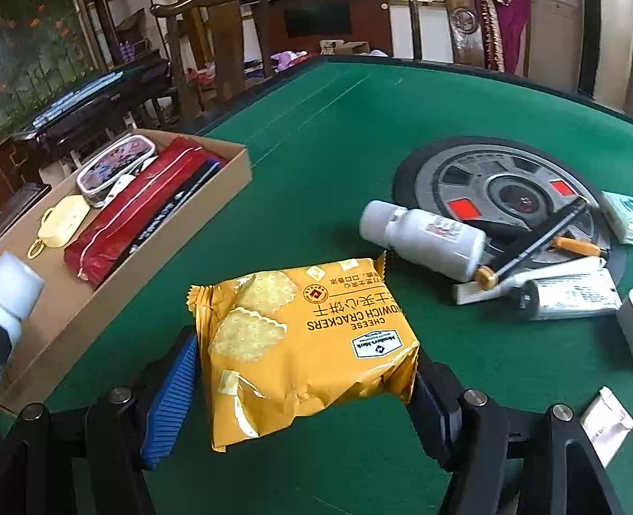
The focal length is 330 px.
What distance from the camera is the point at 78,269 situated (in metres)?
0.218

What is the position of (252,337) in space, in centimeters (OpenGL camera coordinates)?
(-1.9, -2.5, -9.6)

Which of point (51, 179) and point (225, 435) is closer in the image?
point (225, 435)

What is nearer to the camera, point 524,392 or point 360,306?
point 360,306

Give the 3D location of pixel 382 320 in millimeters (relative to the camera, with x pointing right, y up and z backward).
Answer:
(21, -20, -100)

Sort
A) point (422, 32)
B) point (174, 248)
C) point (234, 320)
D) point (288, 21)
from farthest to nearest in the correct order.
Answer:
point (288, 21) > point (422, 32) > point (174, 248) > point (234, 320)

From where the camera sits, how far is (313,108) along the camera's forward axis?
1.409 ft

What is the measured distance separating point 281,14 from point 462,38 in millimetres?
1686

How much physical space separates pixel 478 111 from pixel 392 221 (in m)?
0.303

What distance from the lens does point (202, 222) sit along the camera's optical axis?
0.267 meters

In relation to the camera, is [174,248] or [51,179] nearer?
[174,248]

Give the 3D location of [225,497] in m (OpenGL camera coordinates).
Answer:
(-0.042, -0.119, -0.123)

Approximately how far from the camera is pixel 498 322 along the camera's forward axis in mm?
171

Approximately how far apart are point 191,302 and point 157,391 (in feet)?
0.152

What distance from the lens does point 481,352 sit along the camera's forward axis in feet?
0.527

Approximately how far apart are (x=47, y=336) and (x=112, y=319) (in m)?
0.070

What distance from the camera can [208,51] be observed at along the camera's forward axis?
7.773ft

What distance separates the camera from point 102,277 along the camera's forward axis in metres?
0.211

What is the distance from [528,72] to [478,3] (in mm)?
1074

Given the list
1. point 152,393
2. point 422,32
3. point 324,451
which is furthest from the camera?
point 422,32

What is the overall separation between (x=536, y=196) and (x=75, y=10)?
359.7 centimetres

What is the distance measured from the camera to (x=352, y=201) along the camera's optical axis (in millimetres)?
268

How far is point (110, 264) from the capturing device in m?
0.213
